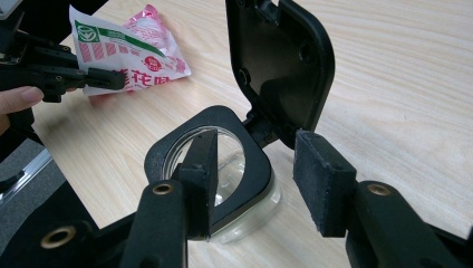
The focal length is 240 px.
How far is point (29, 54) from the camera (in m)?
0.260
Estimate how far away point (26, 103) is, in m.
0.242
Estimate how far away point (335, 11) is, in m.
0.292
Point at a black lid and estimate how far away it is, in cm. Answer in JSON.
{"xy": [282, 59], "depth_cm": 10.5}
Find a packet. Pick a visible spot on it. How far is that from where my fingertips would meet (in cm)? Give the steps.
Where the fingertips would meet: at (255, 148), depth ~ 11.2 cm
Packet: at (133, 48), depth ~ 28.2 cm
Ahead = object depth - fingertip depth = 28.2 - 11.2 = 17.0 cm
Right of the fingertips ~ -12.9 cm
Down from the fingertips ~ -10.6 cm
Total distance = sqrt(ahead**2 + right**2 + down**2) = sqrt(17.0**2 + (-12.9)**2 + (-10.6)**2) = 23.8 cm
